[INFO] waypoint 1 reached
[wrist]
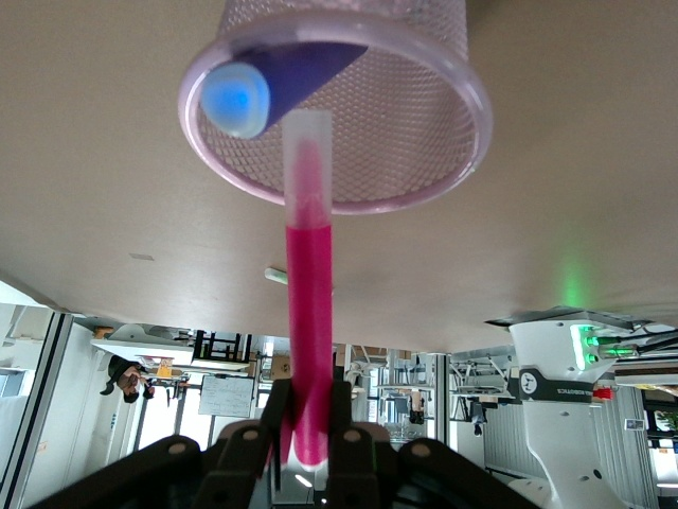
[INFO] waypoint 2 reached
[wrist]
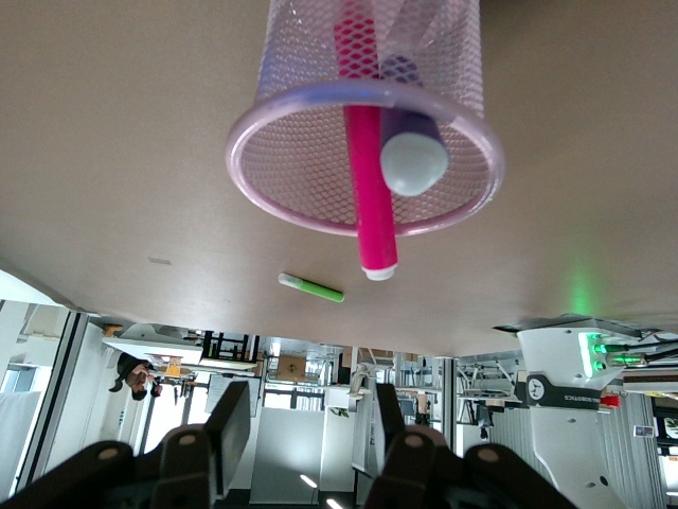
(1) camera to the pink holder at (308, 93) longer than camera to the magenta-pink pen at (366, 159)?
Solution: no
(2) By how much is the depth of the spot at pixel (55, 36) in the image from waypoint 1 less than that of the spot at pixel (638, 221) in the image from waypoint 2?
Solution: 5.6 inches
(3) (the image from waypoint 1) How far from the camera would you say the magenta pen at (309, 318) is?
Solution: around 5.1 inches
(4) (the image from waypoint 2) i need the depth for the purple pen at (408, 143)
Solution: around 4.1 inches
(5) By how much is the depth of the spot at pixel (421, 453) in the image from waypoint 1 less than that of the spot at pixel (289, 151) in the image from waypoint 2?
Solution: 2.3 inches
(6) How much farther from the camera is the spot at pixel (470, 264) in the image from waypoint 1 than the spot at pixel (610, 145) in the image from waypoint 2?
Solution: 9.8 inches
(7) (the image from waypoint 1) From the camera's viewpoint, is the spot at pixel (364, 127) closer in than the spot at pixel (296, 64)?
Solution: no
